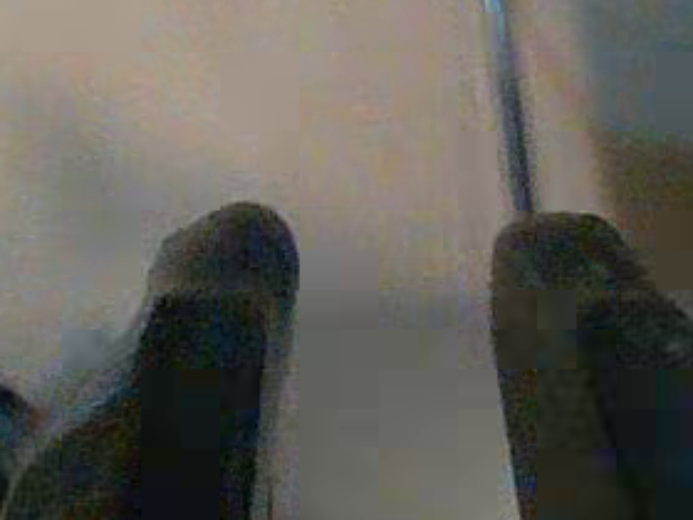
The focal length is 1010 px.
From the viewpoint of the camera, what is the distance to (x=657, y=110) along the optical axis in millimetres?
974

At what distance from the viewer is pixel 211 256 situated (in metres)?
0.09

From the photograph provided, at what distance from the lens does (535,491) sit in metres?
0.09

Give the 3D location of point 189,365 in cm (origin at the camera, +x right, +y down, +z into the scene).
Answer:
(-1.1, 0.7, 7.0)

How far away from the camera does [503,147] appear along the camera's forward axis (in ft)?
2.78

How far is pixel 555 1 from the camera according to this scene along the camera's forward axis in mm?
918

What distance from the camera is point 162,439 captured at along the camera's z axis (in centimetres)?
6.5

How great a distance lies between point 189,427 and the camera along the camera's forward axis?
0.215ft

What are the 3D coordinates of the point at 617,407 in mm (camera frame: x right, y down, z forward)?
(19, 10, 71)

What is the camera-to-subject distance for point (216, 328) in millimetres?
73

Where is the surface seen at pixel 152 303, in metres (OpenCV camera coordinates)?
(-0.016, 0.004, 0.084)

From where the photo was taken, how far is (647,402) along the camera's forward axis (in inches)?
2.78
